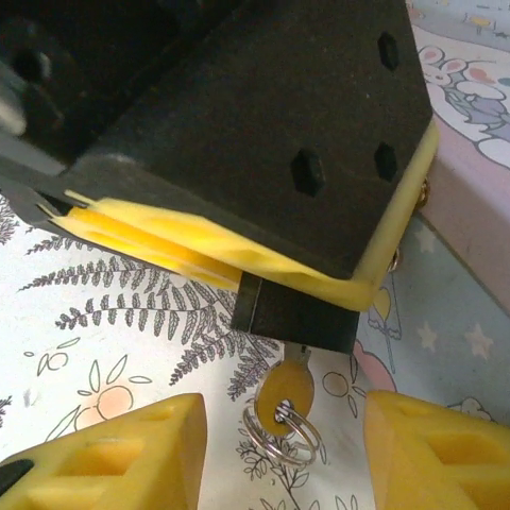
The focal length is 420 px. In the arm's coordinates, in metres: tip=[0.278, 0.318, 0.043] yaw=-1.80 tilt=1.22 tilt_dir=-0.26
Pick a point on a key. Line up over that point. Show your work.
Key: at (288, 385)
Going straight down, the gripper lands at: (285, 412)
Offset right in the picture ≈ 0.001 m
Offset up in the picture ≈ 0.005 m
Picture right, in the arm's axes = (cos(yaw), sin(yaw)) = (cos(-1.80), sin(-1.80)) = (-0.227, -0.974)
Picture up, in the arm's axes = (-sin(yaw), cos(yaw)) = (0.974, -0.227)
Move = offset right · picture right + offset up · picture up = 0.001 · (-0.227, -0.974) + 0.005 · (0.974, -0.227) = (0.005, -0.002) m
Goal = tip + move = (0.278, 0.318) + (0.005, -0.002) = (0.283, 0.316) m
Length of the move = √(0.005² + (-0.002)²) = 0.005 m
Lined up before moving (within 0.02 m)? 0.005 < 0.02, so yes
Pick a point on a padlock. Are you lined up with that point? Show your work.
Padlock: at (293, 317)
Going straight down, the gripper lands at: (285, 412)
Offset right in the picture ≈ 0.000 m
Offset up in the picture ≈ 0.009 m
Picture right, in the arm's axes = (cos(yaw), sin(yaw)) = (cos(-1.80), sin(-1.80)) = (-0.227, -0.974)
Picture up, in the arm's axes = (-sin(yaw), cos(yaw)) = (0.974, -0.227)
Move = offset right · picture right + offset up · picture up = 0.000 · (-0.227, -0.974) + 0.009 · (0.974, -0.227) = (0.009, -0.002) m
Goal = tip + move = (0.278, 0.318) + (0.009, -0.002) = (0.287, 0.316) m
Length of the move = √(0.009² + (-0.002)²) = 0.009 m
Lined up (within 0.02 m)? 0.009 < 0.02, so yes
